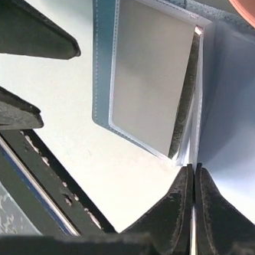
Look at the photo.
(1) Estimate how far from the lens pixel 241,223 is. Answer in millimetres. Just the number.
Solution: 80
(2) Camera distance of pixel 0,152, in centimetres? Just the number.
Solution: 40.4
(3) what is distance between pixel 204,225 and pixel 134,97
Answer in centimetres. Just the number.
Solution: 13.6
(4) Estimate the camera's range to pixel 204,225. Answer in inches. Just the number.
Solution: 3.1
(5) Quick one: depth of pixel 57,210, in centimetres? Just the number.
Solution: 37.1
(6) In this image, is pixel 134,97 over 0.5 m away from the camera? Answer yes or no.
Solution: no
